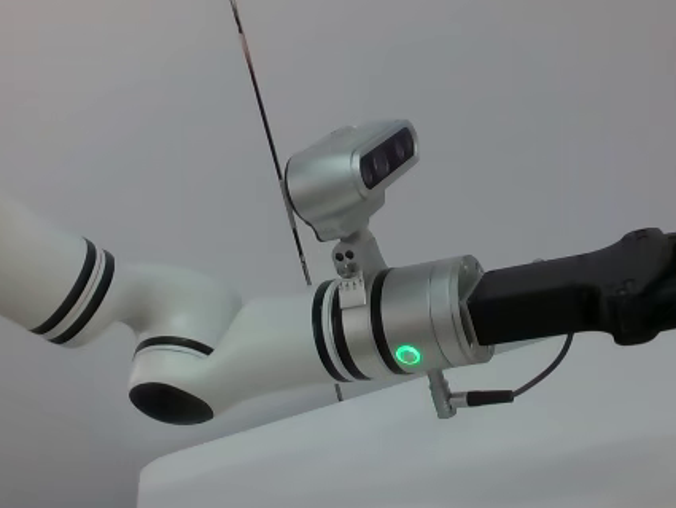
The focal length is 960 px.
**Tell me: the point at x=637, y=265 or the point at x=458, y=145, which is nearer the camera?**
The point at x=637, y=265.

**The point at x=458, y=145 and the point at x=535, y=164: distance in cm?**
7.5 cm.

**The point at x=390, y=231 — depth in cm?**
88.8 cm.

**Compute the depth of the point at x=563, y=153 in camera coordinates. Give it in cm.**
89.6 cm.

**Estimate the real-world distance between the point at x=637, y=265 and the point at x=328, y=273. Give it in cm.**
44.4 cm.

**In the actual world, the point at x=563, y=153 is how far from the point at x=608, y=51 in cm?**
9.8 cm.

